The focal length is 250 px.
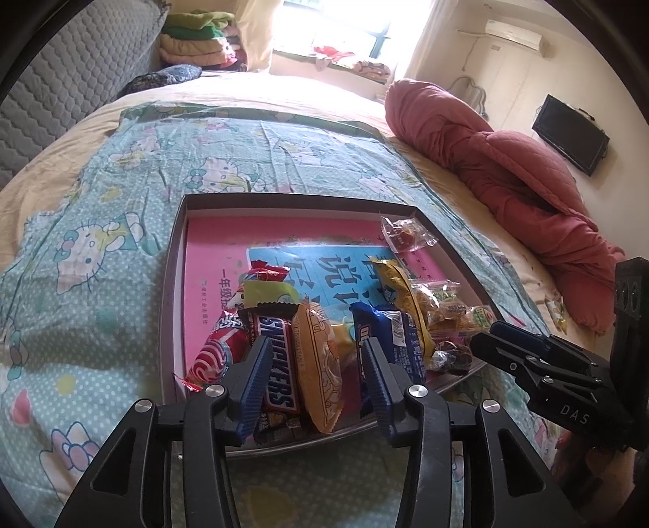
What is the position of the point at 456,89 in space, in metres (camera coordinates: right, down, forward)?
(1.843, -2.529, 2.263)

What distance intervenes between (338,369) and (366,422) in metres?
0.036

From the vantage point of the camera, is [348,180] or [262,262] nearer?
[262,262]

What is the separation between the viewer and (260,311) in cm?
14.1

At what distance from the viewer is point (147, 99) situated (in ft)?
1.512

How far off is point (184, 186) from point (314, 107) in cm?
64.1

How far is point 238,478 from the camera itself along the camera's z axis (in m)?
0.102

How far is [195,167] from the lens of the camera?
0.973ft

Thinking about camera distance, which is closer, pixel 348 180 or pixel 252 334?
pixel 252 334

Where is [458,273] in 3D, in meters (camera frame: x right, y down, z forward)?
(0.169, -0.006, 0.271)

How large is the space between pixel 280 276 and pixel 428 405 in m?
0.137

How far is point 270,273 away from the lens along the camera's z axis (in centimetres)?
17.9

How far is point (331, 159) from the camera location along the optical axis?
42.7 centimetres

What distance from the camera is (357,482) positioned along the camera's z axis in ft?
0.388

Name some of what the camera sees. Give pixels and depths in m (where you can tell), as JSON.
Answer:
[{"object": "orange packet", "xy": [321, 366], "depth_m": 0.124}, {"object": "blue packet", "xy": [395, 333], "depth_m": 0.149}, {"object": "bundled red quilt", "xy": [506, 171], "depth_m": 0.543}, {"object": "shallow grey-rimmed box", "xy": [175, 284], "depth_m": 0.163}, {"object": "Hello Kitty sheet", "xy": [102, 244]}, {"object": "loose snack", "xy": [555, 313]}]

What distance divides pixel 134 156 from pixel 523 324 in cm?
64.3

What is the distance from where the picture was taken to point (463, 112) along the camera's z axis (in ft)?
1.892

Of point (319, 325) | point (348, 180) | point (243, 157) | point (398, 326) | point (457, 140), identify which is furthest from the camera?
point (457, 140)
